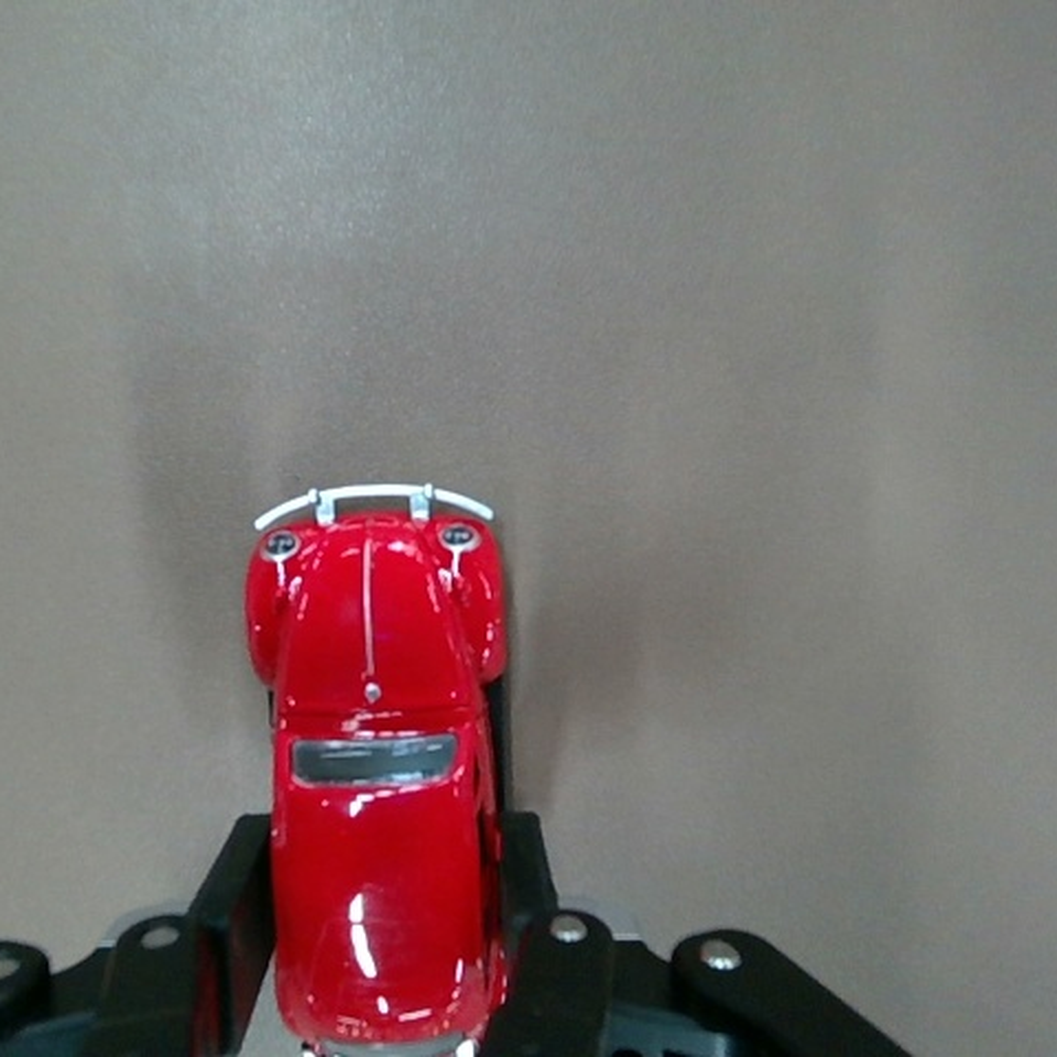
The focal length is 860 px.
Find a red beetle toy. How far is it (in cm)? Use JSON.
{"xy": [375, 606], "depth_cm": 13.6}
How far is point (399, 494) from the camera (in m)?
0.16
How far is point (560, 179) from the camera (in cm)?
15.8
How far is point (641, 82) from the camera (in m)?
0.16
